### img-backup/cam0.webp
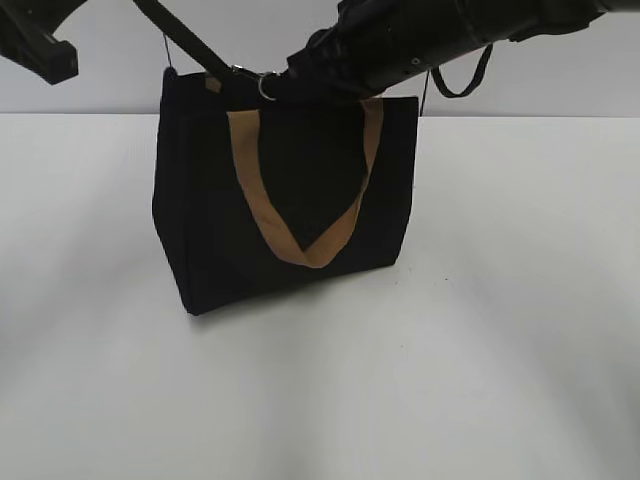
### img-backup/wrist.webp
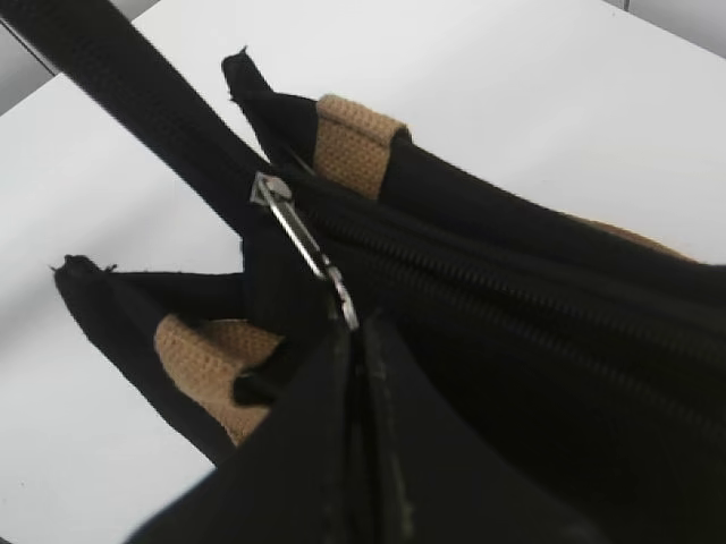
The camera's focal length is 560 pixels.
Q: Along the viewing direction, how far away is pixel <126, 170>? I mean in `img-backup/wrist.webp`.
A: 19.0 inches
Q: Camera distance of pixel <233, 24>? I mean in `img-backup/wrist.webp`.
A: 20.6 inches
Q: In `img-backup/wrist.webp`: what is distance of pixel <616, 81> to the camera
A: 14.6 inches
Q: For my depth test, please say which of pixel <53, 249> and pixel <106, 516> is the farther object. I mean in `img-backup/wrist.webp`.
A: pixel <53, 249>
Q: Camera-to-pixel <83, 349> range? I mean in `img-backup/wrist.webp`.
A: 16.2 inches
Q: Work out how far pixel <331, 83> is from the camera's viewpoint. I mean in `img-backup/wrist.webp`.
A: 17.8 inches
